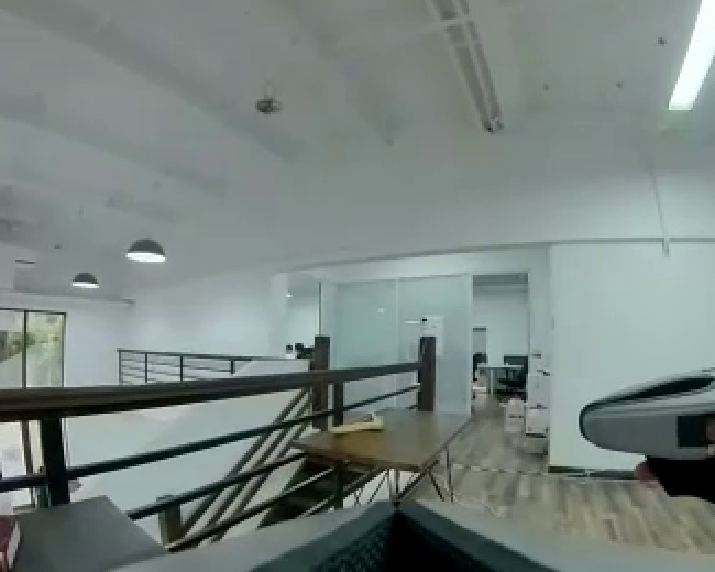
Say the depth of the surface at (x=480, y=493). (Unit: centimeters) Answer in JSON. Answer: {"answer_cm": 224.2}
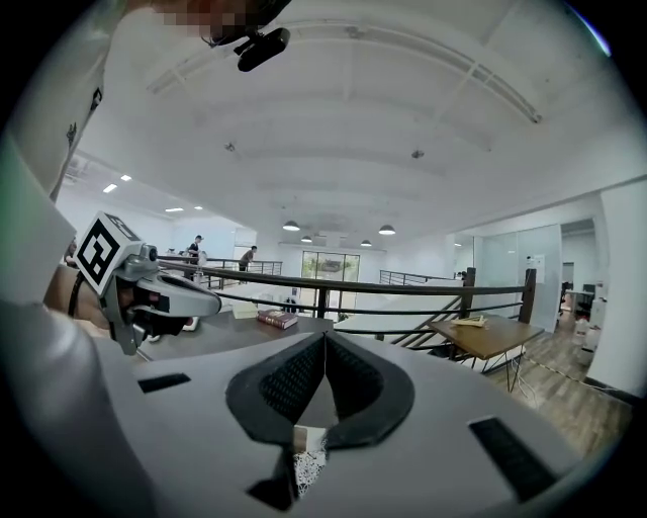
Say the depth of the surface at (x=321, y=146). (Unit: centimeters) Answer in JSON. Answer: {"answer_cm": 291.8}
